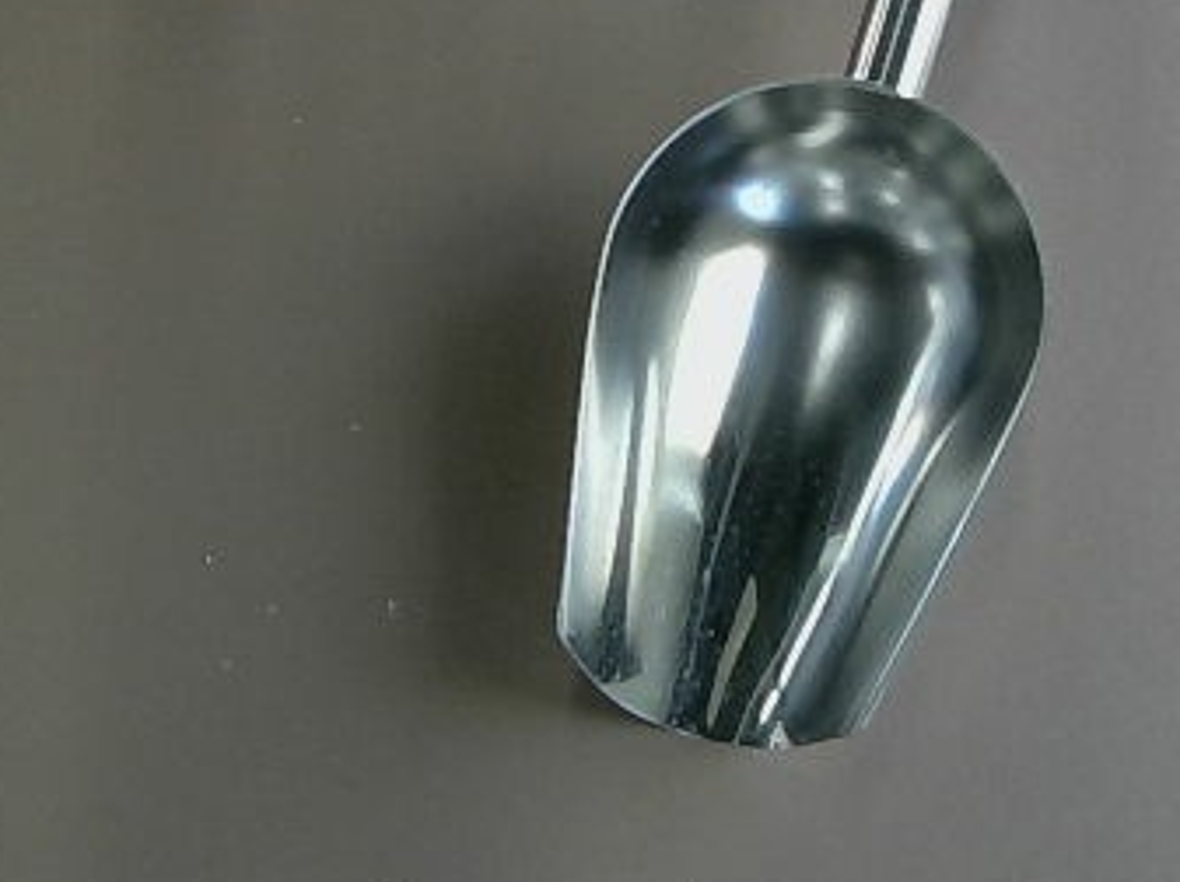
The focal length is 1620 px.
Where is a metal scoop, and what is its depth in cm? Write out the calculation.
Location: (817, 281)
Edges: (644, 167), (1038, 265)
Apparent size = √((1038 - 644)² + (265 - 167)²) = 406 px
Actual size ≈ 8.7 cm
Depth = focal length · actual size / apparent size = 1620 · 8.7 / 406 = 34.7 cm
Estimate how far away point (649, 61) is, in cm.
40.1
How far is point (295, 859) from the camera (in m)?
0.355
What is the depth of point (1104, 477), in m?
0.378
